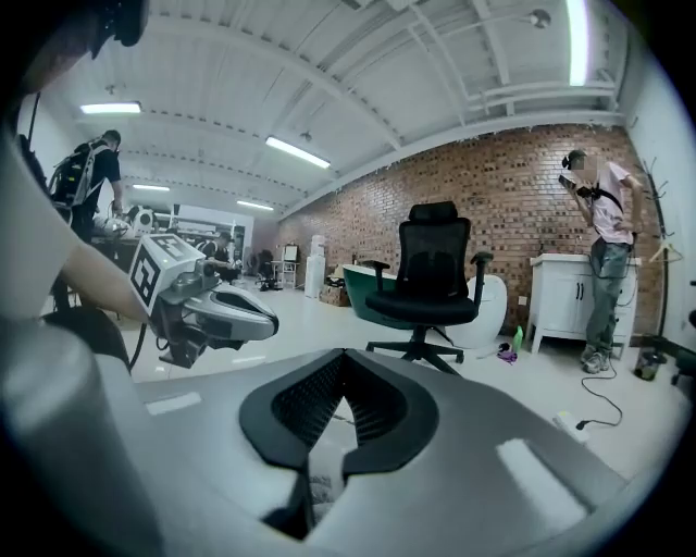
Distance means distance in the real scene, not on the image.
**Please estimate how far the spot at pixel <265, 348> lies from the spot at pixel <349, 208>. No need to be exact. Spell it out.**
two hundred eighty-five centimetres

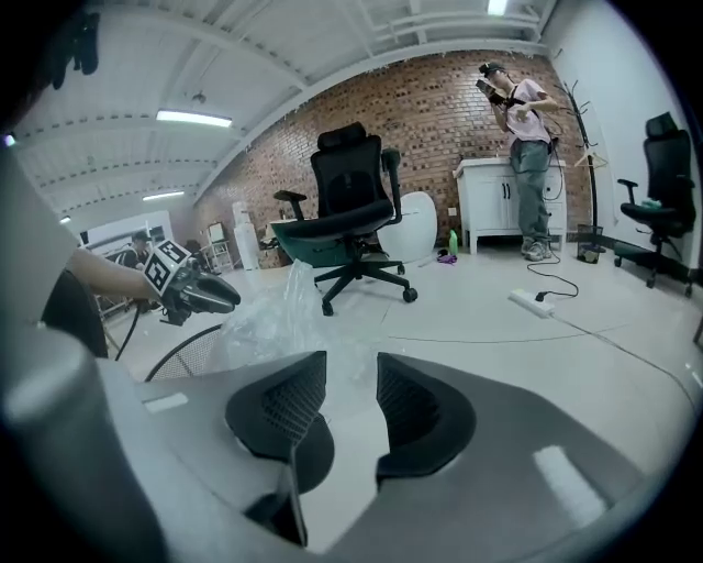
**Please estimate how far the spot at pixel <387, 236> lies from the spot at pixel <370, 296>. No need to be exact. Spell it out.**
sixty-six centimetres

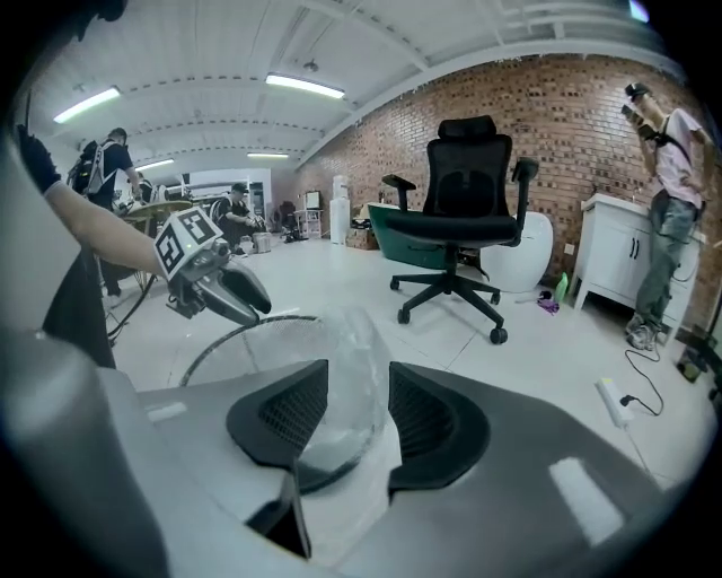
**Please estimate how far the spot at pixel <228, 259> lies from the spot at pixel <293, 192>. No need to be exact. Spell it out.**
six hundred thirty-eight centimetres

